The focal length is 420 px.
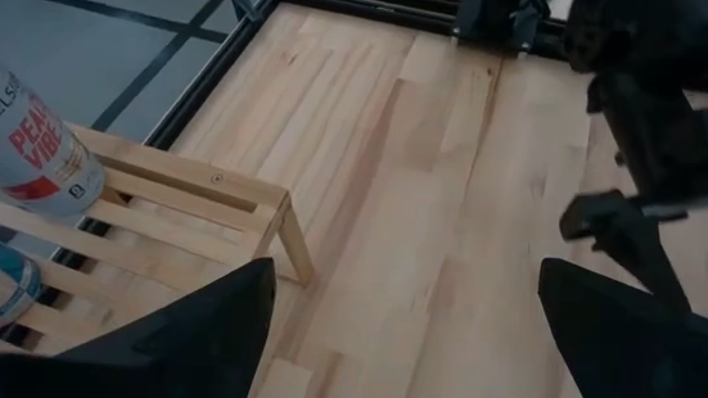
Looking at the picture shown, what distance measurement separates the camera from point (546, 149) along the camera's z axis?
539 millimetres

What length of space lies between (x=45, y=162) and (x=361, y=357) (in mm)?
307

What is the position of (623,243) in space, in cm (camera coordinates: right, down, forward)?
(19.5, 3.2, 28.8)

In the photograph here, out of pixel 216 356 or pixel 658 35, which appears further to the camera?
pixel 658 35

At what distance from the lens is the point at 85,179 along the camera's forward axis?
1.003ft

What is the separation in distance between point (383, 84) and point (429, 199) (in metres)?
0.207

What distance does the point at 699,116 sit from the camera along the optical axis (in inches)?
10.21

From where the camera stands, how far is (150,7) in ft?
7.176

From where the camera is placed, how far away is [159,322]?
2.73 inches

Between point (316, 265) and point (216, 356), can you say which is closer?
point (216, 356)

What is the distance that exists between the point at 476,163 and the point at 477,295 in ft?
0.582

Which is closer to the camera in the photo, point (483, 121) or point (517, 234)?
point (517, 234)

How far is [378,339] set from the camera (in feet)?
1.384

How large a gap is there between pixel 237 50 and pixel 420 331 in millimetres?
501

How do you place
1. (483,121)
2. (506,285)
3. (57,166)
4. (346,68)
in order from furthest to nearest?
(346,68) > (483,121) > (506,285) > (57,166)

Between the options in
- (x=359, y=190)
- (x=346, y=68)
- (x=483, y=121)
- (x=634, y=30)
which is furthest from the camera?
(x=346, y=68)

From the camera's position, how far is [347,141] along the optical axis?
560 mm

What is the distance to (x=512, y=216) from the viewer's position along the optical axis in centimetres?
48.9

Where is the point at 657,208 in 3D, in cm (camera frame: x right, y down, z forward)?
(22.5, 0.7, 29.4)

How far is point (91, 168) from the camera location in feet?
1.021

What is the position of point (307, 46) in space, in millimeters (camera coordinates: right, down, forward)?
(-72, -240, 664)

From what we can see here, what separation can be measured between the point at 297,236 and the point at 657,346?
1.074 feet

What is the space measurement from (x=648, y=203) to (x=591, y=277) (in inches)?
10.40
